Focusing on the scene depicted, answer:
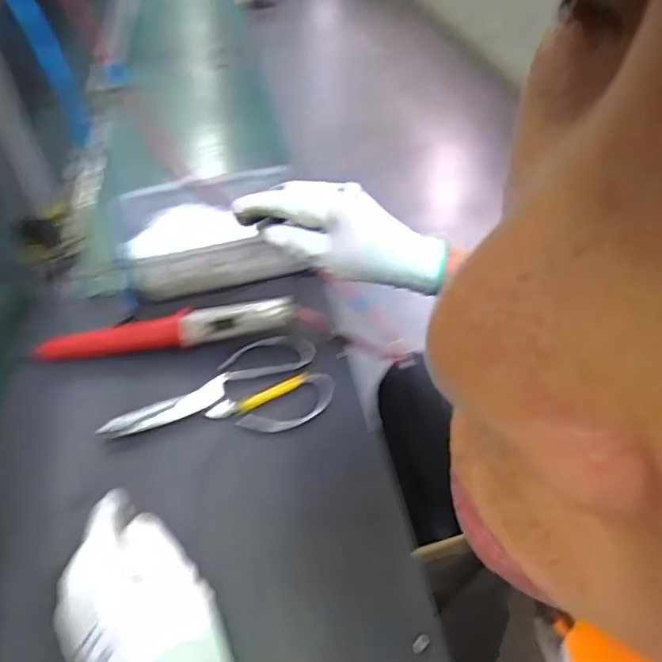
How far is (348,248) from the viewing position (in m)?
0.425

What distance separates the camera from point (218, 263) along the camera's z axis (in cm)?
59.6

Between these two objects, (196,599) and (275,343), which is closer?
(196,599)

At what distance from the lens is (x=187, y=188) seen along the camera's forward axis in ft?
2.263

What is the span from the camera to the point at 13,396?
0.509m

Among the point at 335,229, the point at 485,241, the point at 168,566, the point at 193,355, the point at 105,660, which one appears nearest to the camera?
the point at 105,660

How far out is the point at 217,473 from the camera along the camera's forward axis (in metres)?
0.456

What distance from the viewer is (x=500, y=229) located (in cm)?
256.3

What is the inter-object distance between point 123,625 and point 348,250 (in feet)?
0.963

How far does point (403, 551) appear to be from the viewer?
440 mm

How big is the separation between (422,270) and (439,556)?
0.307 metres

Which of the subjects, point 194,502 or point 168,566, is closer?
point 168,566

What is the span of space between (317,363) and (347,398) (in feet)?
0.173

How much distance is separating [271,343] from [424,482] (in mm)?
338

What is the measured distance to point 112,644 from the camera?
0.311 meters

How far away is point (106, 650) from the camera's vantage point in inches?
12.24

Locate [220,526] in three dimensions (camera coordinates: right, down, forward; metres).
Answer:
(-0.089, 0.158, 0.433)

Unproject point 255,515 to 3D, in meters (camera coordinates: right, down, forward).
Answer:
(-0.062, 0.151, 0.441)

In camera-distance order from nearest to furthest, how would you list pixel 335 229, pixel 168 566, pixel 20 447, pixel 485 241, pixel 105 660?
pixel 105 660 < pixel 168 566 < pixel 335 229 < pixel 20 447 < pixel 485 241

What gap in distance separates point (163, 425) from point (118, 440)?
40 millimetres

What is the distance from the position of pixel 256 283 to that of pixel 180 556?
35.1 centimetres

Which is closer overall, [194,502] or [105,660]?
[105,660]

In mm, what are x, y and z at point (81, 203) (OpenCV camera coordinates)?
(-358, -182, 772)
